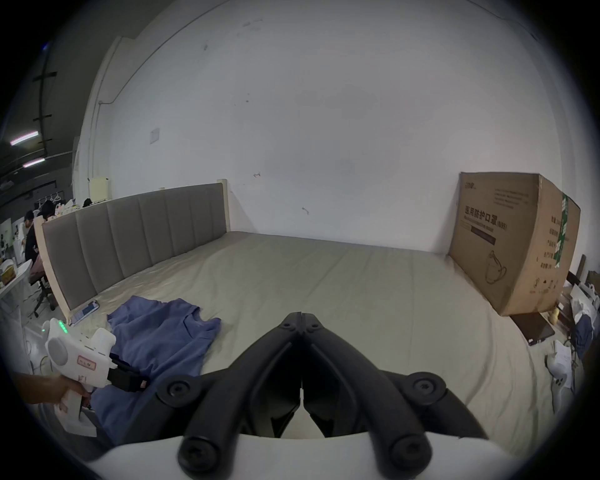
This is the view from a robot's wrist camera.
The 3D distance between the spot at pixel <296, 91> and the spot at pixel <340, 259> comes to 1018 mm.
The additional distance from the camera to the spot at pixel <168, 137>, beyond the spot at pixel <340, 259>, is 440 mm.
In the depth comparison of the spot at pixel <203, 266> and the spot at pixel <296, 91>, the closer one is the spot at pixel <203, 266>.
Seen from the camera, the spot at pixel <362, 317> lies at a depth of 433 mm.
Seen from the camera, the spot at pixel <267, 304> lies at a depth of 490 mm.
